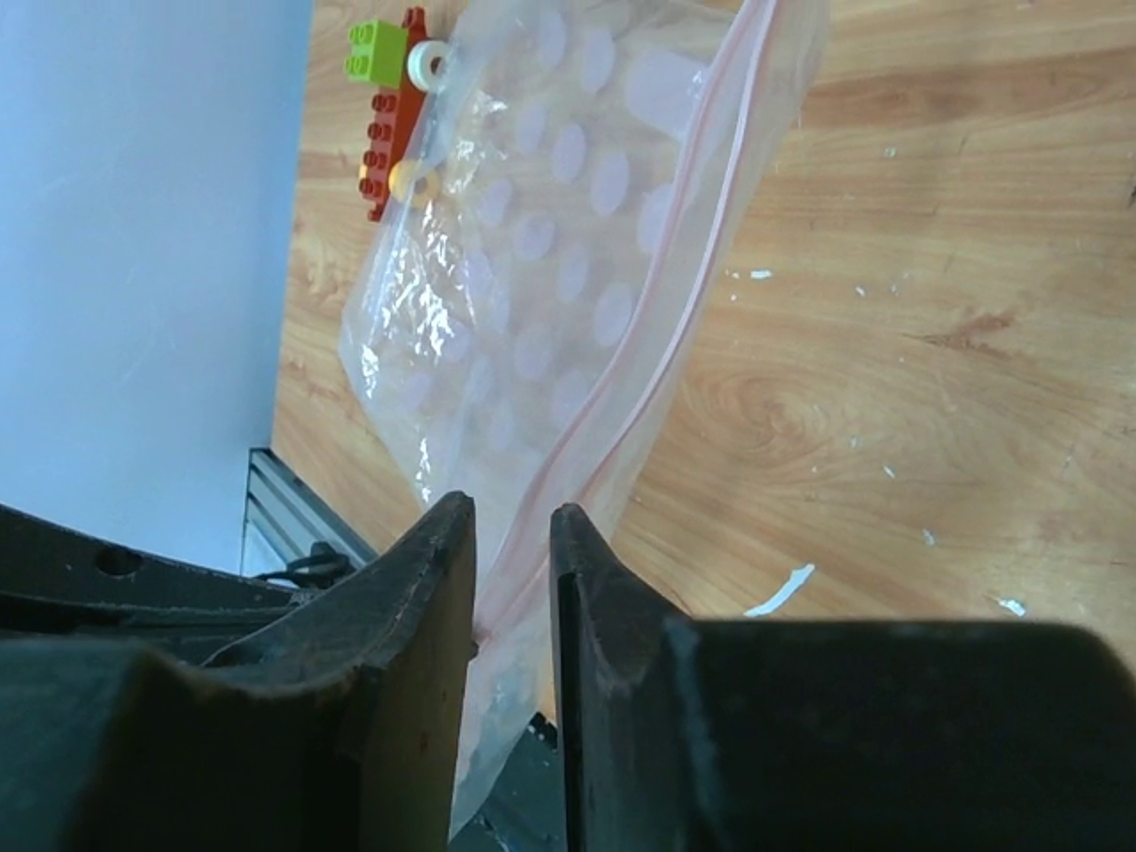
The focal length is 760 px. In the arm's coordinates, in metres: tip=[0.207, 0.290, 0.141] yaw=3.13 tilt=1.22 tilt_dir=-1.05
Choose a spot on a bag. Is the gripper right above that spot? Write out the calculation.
Bag: at (613, 105)
Going straight down, the gripper lands at: (875, 498)
Gap right in the picture ≈ -0.109 m
Gap up in the picture ≈ 0.162 m
Picture right, in the arm's axes = (cos(yaw), sin(yaw)) = (cos(3.13), sin(3.13)) = (-1.000, 0.012)
Picture up, in the arm's axes = (-sin(yaw), cos(yaw)) = (-0.012, -1.000)
Move = gap right · picture right + gap up · picture up = -0.109 · (-1.000, 0.012) + 0.162 · (-0.012, -1.000) = (0.107, -0.163) m
Goal = tip + move = (0.207, 0.290) + (0.107, -0.163) = (0.314, 0.127) m
Length of the move = √(0.107² + (-0.163)²) = 0.195 m
Lined up (within 0.02 m)? 0.195 ≥ 0.02, so no
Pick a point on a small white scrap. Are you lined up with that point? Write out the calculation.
Small white scrap: at (801, 575)
Going straight down, the gripper lands at: (875, 498)
Gap right in the picture ≈ -0.027 m
Gap up in the picture ≈ -0.025 m
Picture right, in the arm's axes = (cos(yaw), sin(yaw)) = (cos(3.13), sin(3.13)) = (-1.000, 0.012)
Picture up, in the arm's axes = (-sin(yaw), cos(yaw)) = (-0.012, -1.000)
Move = gap right · picture right + gap up · picture up = -0.027 · (-1.000, 0.012) + (-0.025) · (-0.012, -1.000) = (0.027, 0.025) m
Goal = tip + move = (0.207, 0.290) + (0.027, 0.025) = (0.234, 0.315) m
Length of the move = √(0.027² + 0.025²) = 0.037 m
Lined up (within 0.02 m)? 0.037 ≥ 0.02, so no
